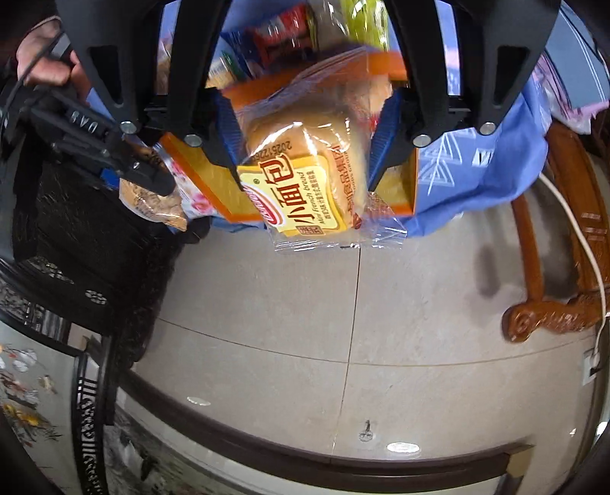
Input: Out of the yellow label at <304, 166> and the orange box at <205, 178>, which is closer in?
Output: The yellow label
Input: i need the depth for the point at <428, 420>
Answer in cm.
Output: 29.0 cm
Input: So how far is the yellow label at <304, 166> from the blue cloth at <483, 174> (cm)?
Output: 43.6 cm
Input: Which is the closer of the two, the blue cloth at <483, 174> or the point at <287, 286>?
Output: The blue cloth at <483, 174>
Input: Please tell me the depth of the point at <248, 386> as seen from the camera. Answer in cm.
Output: 40.6 cm
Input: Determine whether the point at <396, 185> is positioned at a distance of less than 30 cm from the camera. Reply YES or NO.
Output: NO
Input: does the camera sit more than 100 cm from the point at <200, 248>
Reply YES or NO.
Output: NO
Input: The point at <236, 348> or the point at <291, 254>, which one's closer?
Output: The point at <236, 348>
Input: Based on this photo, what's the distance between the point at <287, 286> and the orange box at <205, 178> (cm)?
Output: 28.2 cm
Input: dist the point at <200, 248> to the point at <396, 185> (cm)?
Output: 54.5 cm
